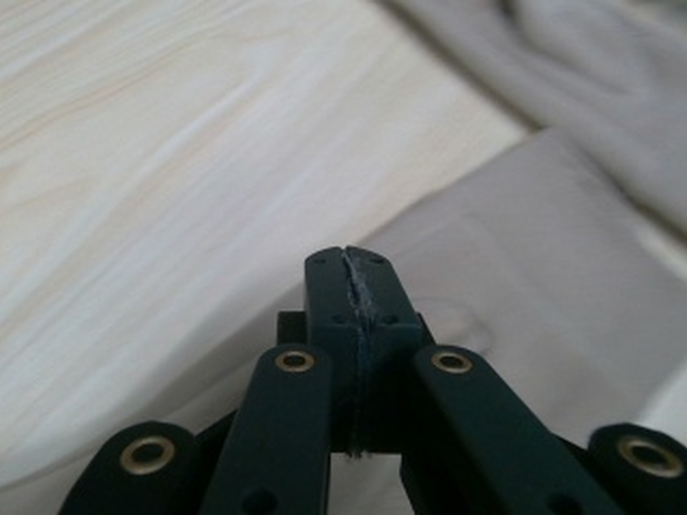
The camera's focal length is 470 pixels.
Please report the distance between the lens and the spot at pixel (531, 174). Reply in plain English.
The camera is 0.183 m from the spot at pixel (531, 174).
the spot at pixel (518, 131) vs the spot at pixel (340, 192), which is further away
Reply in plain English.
The spot at pixel (518, 131) is farther.
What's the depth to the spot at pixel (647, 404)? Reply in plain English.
It's roughly 0.155 m from the lens.
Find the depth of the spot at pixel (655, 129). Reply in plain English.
Looks like 0.203 m.
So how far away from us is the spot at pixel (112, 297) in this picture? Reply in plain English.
Depth: 0.135 m.
